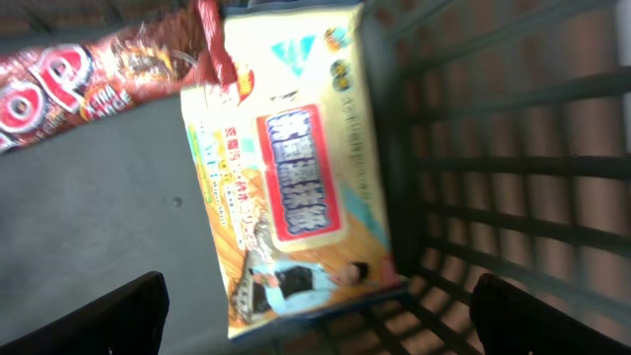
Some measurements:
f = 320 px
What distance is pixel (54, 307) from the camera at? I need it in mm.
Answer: 206
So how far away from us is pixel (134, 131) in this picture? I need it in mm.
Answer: 216
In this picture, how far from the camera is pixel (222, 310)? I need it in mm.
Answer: 234
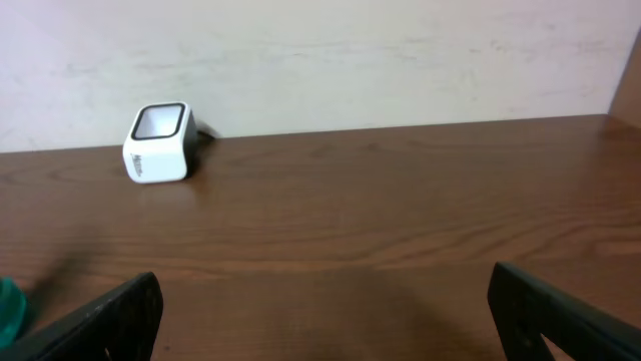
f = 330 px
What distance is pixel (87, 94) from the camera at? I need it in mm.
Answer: 570
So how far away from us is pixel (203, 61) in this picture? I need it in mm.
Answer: 543
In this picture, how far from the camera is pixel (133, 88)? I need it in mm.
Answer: 565
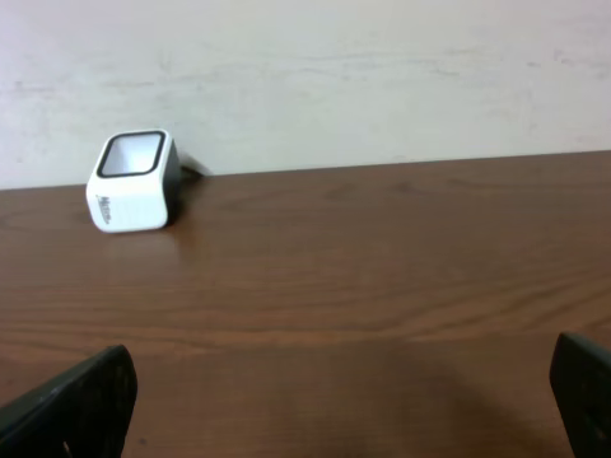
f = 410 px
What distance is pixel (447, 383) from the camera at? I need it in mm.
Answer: 271
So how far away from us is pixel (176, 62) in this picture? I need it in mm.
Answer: 546
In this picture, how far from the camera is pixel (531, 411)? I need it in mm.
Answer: 246
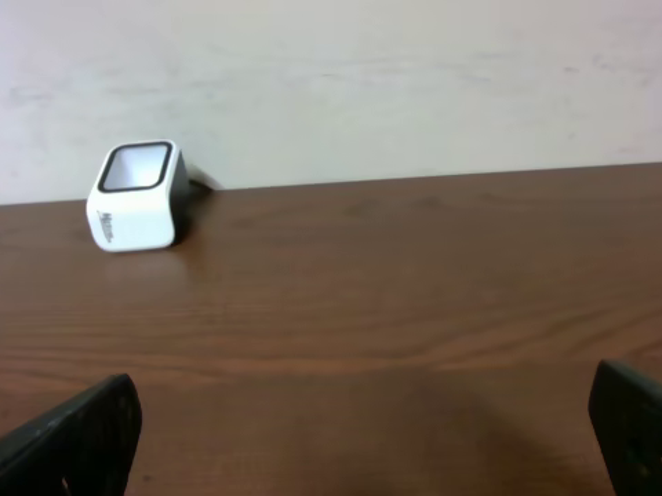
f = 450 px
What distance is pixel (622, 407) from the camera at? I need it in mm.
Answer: 82
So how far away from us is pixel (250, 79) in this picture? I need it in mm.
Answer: 545
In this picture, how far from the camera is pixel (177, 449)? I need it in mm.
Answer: 276
